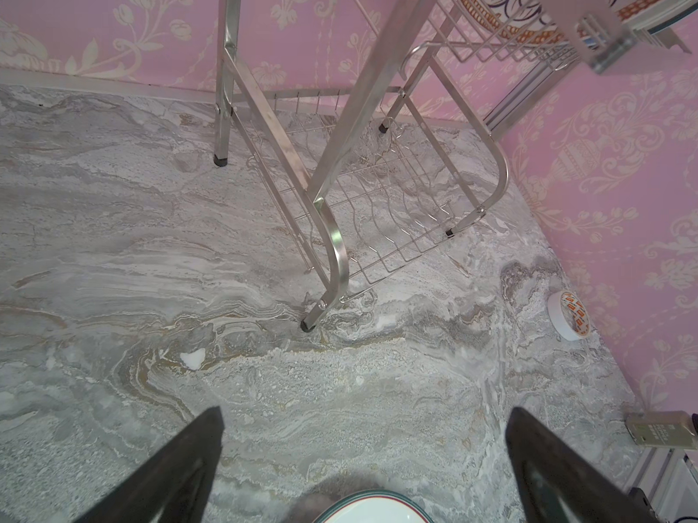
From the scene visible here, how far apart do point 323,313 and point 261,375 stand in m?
0.092

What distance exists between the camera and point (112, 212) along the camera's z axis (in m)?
0.316

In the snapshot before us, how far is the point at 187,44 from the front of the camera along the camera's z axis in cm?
38.2

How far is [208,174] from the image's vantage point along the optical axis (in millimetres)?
376

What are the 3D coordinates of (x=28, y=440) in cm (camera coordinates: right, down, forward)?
(-23.6, 12.4, 23.2)

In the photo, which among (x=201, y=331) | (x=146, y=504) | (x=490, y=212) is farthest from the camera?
(x=490, y=212)

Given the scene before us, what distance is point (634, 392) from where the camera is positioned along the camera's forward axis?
600 millimetres

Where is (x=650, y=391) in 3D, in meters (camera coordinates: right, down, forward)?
(0.640, 0.259, 0.594)

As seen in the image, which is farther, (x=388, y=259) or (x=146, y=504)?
(x=388, y=259)

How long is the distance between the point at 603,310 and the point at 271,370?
73.7cm

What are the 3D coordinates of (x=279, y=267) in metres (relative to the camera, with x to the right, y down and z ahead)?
(-0.084, 0.007, 0.366)

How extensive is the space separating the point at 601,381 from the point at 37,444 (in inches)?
30.81

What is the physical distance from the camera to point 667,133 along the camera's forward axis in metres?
0.512

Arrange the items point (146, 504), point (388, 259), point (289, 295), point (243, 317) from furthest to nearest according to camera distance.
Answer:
point (388, 259) > point (289, 295) > point (243, 317) > point (146, 504)

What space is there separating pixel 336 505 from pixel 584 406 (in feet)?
1.553

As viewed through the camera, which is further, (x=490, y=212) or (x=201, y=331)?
(x=490, y=212)

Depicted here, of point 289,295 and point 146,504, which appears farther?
point 289,295

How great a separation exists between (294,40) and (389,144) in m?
0.222

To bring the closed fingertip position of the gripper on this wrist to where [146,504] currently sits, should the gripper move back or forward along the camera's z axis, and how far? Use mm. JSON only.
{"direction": "back", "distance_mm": 31}

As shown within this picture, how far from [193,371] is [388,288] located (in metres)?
0.251

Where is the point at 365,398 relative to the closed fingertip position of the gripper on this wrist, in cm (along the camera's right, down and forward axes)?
(1.6, 10.0, 25.1)

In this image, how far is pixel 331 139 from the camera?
7.41 inches

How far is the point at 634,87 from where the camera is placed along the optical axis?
538 millimetres

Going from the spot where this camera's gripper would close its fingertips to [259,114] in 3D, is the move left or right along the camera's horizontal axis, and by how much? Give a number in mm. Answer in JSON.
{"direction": "left", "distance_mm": 79}

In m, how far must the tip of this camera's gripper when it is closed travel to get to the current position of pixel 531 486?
0.050

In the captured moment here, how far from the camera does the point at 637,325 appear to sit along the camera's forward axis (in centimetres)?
59.5

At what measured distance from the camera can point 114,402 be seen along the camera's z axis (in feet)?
0.848
